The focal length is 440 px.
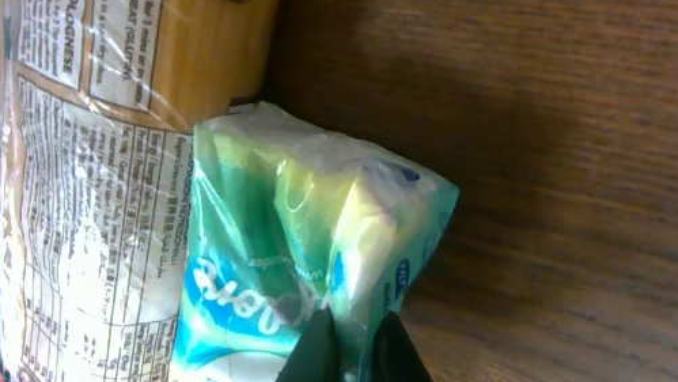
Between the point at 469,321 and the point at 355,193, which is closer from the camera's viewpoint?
the point at 355,193

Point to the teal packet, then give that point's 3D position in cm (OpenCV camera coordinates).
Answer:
[310, 249], at (-0.5, 1.0, 8.0)

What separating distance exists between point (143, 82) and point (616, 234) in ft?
0.30

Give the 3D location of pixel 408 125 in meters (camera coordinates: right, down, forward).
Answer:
(0.015, -0.014, 0.095)

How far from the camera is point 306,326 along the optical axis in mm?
84

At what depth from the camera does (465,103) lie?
0.291 feet

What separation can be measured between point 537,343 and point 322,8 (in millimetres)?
87

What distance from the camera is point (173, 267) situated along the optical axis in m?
0.10

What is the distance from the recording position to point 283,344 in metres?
0.09

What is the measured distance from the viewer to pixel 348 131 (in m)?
0.10

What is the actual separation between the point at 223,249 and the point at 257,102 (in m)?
0.03

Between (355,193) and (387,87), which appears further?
(387,87)

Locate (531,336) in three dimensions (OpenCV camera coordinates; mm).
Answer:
(41, 31, 93)

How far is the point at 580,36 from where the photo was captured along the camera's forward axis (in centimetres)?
7.7

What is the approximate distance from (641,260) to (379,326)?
0.05 metres

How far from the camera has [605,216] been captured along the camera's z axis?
8.1 centimetres

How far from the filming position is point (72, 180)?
0.09 meters
